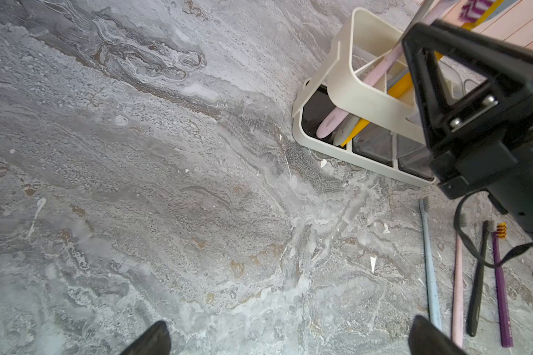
[INFO] holder (x, y): (361, 93)
